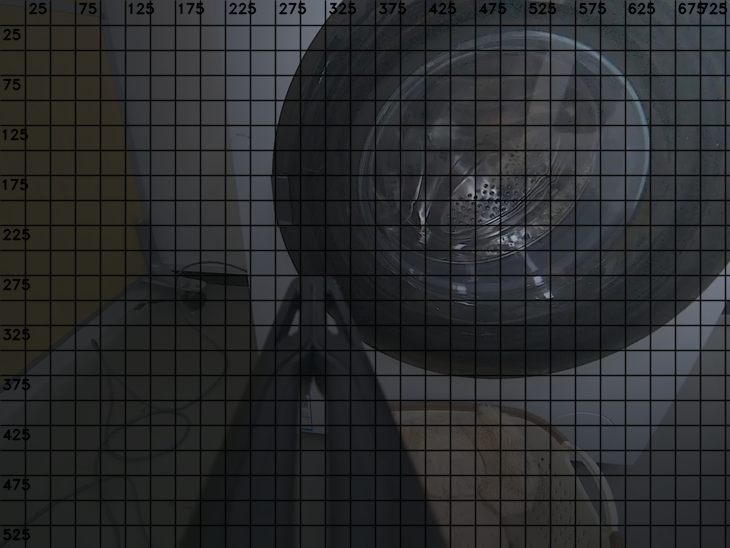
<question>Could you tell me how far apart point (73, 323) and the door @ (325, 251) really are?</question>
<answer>About 0.78 metres apart.</answer>
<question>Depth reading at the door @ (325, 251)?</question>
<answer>0.45 metres from the camera.</answer>
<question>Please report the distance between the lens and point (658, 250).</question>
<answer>It's roughly 0.43 metres from the lens.</answer>
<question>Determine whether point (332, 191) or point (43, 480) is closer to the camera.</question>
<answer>Point (332, 191) is nearer.</answer>
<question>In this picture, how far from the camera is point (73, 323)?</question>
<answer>Approximately 0.83 metres.</answer>
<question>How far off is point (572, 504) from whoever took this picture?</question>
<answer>About 0.49 metres from the camera.</answer>
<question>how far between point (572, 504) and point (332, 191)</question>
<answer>roughly 0.49 metres</answer>
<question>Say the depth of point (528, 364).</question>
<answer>It's roughly 0.51 metres from the lens.</answer>
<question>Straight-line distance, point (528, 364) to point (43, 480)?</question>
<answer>approx 0.82 metres</answer>
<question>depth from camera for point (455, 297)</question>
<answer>0.52 metres.</answer>
